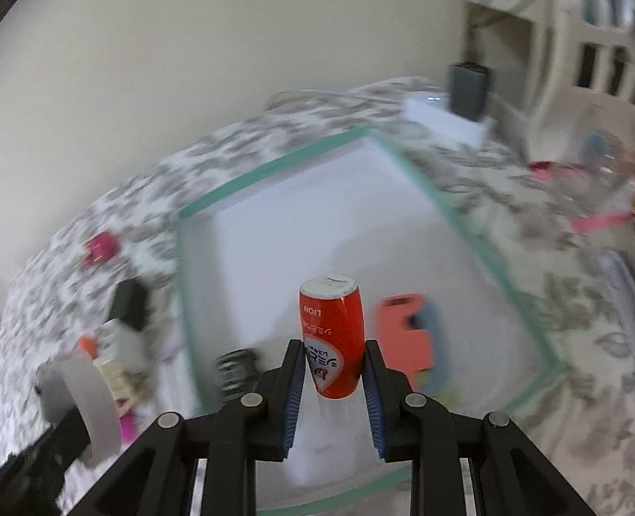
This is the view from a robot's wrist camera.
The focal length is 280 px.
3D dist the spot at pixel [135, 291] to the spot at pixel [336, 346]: 24.8 cm
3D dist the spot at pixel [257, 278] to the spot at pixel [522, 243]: 24.6 cm
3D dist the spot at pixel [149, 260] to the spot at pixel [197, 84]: 31.2 cm
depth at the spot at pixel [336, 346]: 10.2 cm
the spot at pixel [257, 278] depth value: 24.2 cm
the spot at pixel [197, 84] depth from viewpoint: 37.8 cm
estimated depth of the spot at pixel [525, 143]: 26.1 cm
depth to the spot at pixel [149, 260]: 29.7 cm
